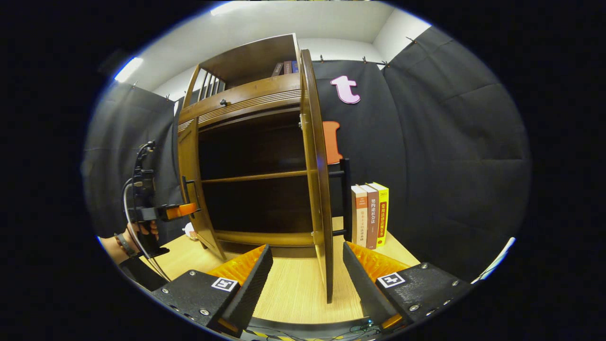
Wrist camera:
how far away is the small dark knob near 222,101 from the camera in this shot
0.42 meters.
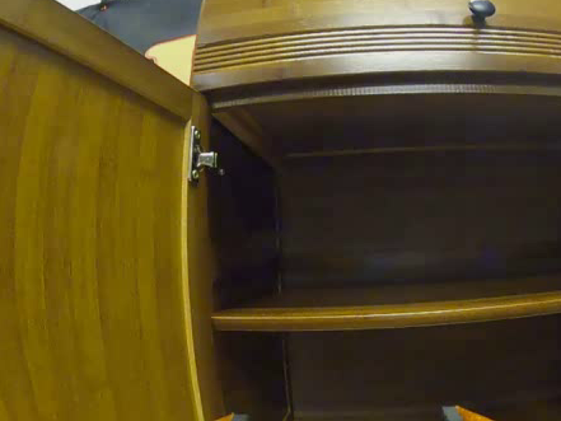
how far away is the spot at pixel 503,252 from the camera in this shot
0.60 meters.
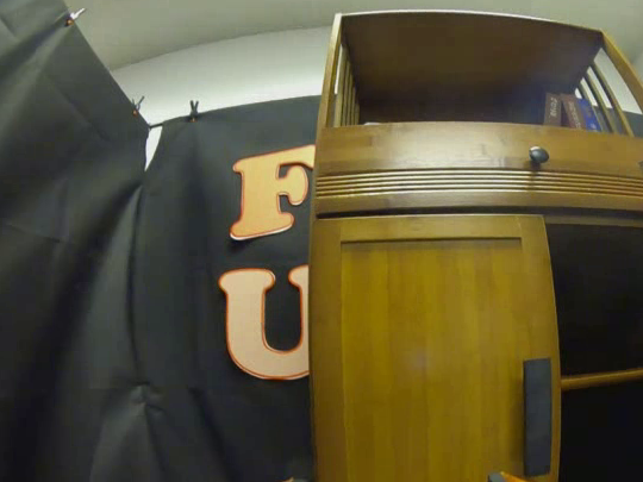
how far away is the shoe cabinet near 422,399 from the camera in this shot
0.35 meters.
